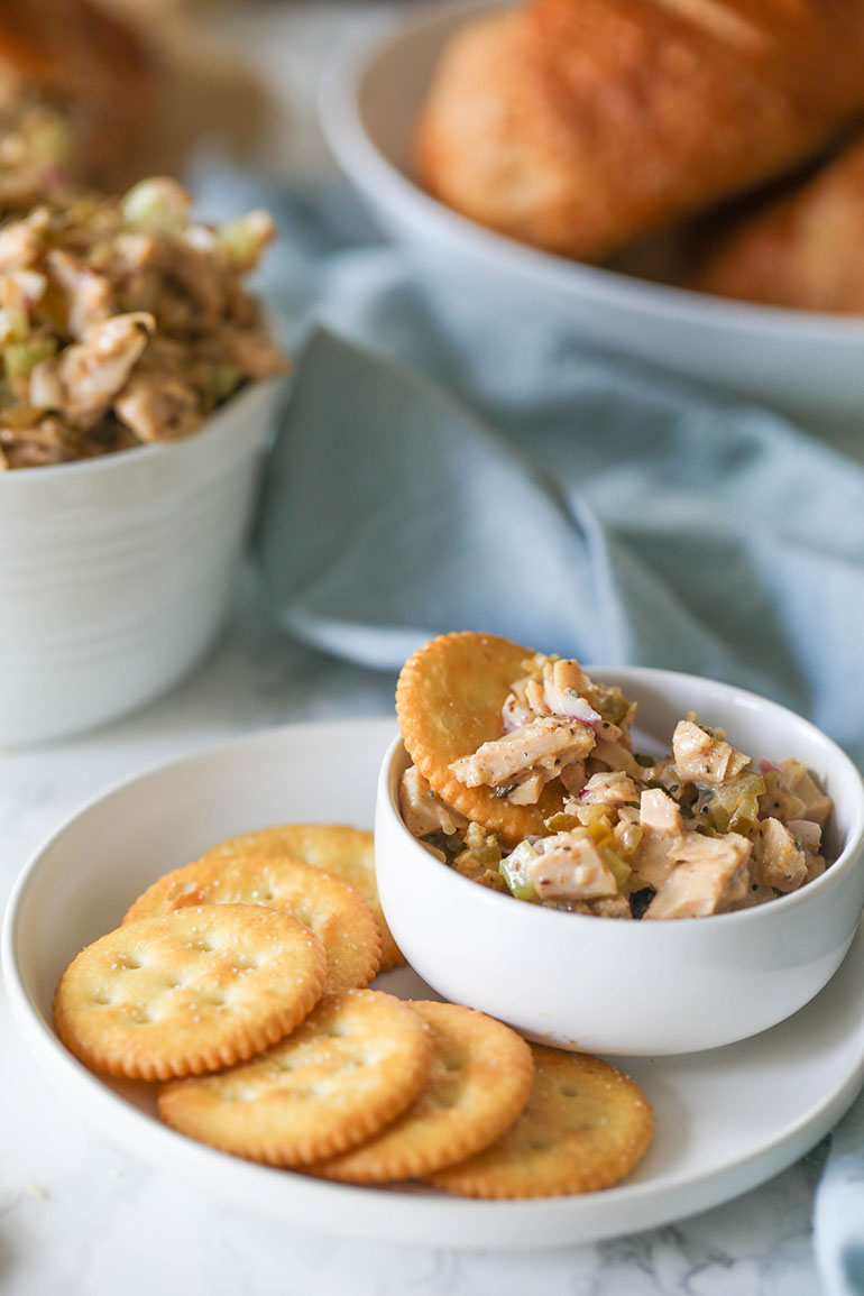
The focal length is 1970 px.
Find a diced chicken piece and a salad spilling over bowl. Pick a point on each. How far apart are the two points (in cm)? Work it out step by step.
Diced chicken piece: pixel (526, 753), depth ≈ 34.6 cm
Salad spilling over bowl: pixel (621, 809), depth ≈ 34.6 cm
Offset in the image plane ≈ 1.9 cm
Depth offset = 34.6 − 34.6 = 0.0 cm
Total distance = √(offset in the image plane² + depth offset²) = √(1.9² + 0.0²) = 1.9 cm
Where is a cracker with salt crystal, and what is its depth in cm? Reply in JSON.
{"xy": [190, 990], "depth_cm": 33.7}
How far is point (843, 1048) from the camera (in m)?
0.345
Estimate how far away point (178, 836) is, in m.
0.402
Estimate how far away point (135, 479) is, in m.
0.414
